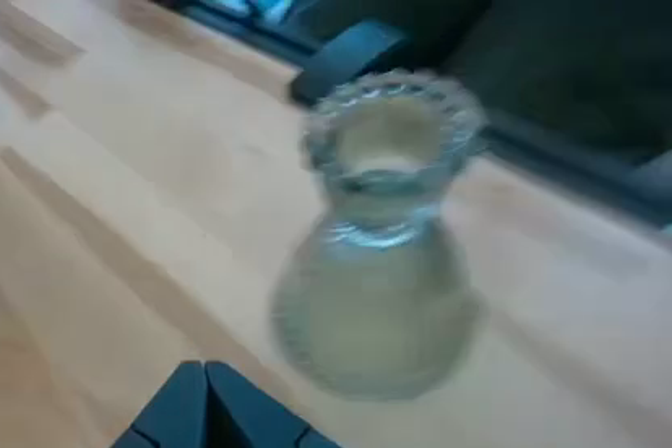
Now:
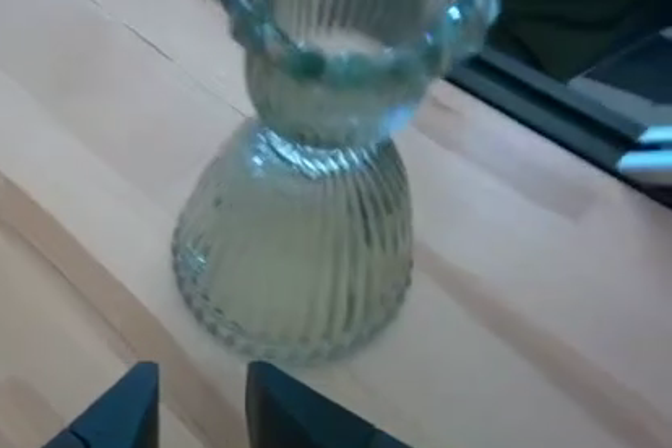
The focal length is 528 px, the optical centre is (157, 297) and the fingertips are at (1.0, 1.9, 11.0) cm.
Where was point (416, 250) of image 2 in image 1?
[482, 309]
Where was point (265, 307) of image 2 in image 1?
[347, 350]
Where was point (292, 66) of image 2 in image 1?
[341, 185]
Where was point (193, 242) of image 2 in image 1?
[288, 302]
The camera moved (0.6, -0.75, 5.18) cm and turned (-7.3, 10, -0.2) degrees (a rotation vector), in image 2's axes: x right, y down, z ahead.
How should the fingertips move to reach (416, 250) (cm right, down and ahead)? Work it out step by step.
In image 1: (482, 309)
Lens distortion: small
Without the rotation = (482, 309) rotated by (7.3, -10, 0.2) degrees = (367, 244)
Parallax in x = 367 − 416 = -49 px
Pixels from centre = 367 − 157 = 210 px
Depth = (focal length × move right − pixels from centre × move ahead) ÷ parallax = (528 × 0.6 − 210 × 5.18) ÷ (-49) = (316.8 − 1087.8) ÷ (-49) = -771 ÷ (-49) = 15.7 cm
Right of the camera = (x − centre x) × depth ÷ focal length = (416 − 157) × 15.7 ÷ 528 = 7.7 cm
Down from the camera = (y − centre y) × depth ÷ focal length = (250 − 297) × 15.7 ÷ 528 = -1.4 cm
Offset = (right, down, depth) − fingertips = (7.7, -1.4, 15.7) − (1.0, 1.9, 11.0) = (6.7, -3.3, 4.7) cm
Would closing now pinch that exact spot? no
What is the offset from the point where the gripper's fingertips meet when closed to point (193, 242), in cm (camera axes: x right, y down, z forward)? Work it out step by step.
In image 1: (288, 302)
Lens distortion: small
Without the rotation = (288, 302) rotated by (7.3, -10, 0.2) degrees = (194, 235)
Parallax in y = 235 − 242 = -7 px, too small to triangulate
Depth ≈ 16.5 cm
Right of the camera = (x − centre x) × depth ÷ focal length = (193 − 157) × 16.5 ÷ 528 = 1.1 cm
Down from the camera = (y − centre y) × depth ÷ focal length = (242 − 297) × 16.5 ÷ 528 = -1.7 cm
Offset = (right, down, depth) − fingertips = (1.1, -1.7, 16.5) − (1.0, 1.9, 11.0) = (0.1, -3.6, 5.5) cm
Would closing now pinch that exact spot? no
